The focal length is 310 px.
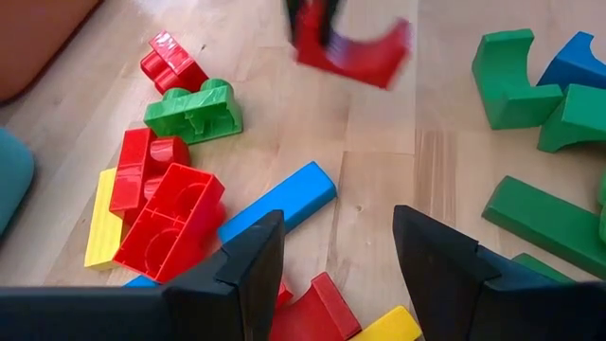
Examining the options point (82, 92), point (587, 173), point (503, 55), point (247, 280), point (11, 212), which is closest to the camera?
point (247, 280)

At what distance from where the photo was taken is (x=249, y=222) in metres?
0.18

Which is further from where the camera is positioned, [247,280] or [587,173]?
[587,173]

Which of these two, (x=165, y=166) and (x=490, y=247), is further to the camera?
(x=165, y=166)

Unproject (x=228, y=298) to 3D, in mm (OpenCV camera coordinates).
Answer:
(-14, 23, 55)

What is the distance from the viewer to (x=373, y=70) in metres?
0.17

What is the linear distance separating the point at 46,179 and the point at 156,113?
120mm

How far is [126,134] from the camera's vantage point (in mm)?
213

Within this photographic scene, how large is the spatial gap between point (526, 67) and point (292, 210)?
19.9 centimetres

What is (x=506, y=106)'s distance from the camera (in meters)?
0.18

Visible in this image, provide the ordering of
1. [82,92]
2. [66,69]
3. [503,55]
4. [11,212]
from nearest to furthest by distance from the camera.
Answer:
[503,55], [11,212], [82,92], [66,69]

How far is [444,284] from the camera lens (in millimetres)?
71

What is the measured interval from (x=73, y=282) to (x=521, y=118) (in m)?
0.30

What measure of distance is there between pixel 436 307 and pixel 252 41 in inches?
11.02

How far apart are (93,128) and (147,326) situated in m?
0.29

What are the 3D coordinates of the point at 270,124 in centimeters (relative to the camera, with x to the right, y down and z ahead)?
(-2.7, -3.8, 23.6)

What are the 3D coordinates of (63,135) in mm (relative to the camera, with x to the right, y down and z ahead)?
(-216, -34, 271)

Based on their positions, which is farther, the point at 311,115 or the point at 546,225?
the point at 311,115

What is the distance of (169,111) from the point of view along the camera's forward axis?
0.22 metres

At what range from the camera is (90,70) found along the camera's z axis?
313 millimetres

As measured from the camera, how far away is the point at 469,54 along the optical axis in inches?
9.28

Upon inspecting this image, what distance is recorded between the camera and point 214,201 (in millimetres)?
182

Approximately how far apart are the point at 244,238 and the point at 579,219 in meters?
0.17
